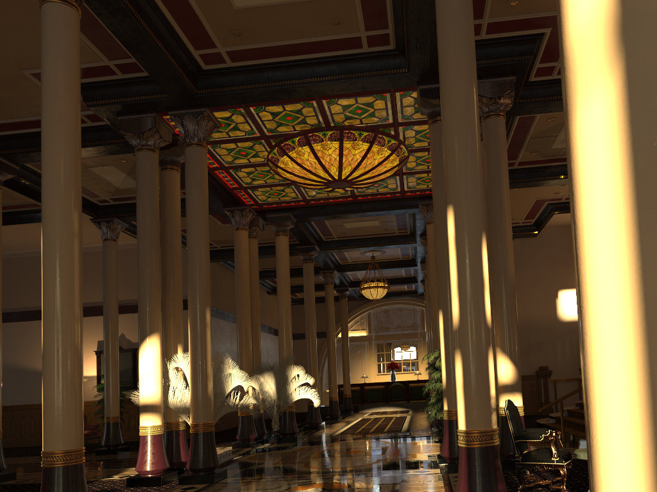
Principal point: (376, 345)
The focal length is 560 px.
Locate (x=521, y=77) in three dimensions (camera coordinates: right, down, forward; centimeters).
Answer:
(221, -408, 850)

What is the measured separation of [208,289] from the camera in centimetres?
889

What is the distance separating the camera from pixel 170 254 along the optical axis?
9717 mm

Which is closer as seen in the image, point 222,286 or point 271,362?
point 222,286

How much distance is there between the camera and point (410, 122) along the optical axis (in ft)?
33.9

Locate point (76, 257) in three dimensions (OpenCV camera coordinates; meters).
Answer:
(-2.91, -0.86, 5.46)

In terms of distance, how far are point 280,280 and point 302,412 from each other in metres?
16.1

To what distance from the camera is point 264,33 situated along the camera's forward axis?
7.57 meters

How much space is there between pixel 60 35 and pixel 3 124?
17.5 ft

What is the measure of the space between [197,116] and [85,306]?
11.2m

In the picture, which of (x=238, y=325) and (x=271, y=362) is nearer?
(x=238, y=325)

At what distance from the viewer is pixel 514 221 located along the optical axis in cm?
1755

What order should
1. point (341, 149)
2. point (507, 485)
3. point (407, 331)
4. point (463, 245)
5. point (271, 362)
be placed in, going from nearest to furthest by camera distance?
point (463, 245)
point (507, 485)
point (341, 149)
point (271, 362)
point (407, 331)

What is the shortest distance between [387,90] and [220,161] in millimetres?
4227

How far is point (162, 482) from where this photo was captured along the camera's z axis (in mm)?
8533

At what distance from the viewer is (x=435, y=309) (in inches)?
552

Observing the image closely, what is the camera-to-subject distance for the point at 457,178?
5.05 m

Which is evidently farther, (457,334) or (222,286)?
(222,286)

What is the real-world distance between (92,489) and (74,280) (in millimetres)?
4505

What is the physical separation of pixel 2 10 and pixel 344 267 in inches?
630

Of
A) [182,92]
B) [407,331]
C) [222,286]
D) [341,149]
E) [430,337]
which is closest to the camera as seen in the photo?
[182,92]

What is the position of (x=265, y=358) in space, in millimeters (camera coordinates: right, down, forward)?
(-4945, 611, 25789)

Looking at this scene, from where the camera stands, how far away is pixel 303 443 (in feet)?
44.6
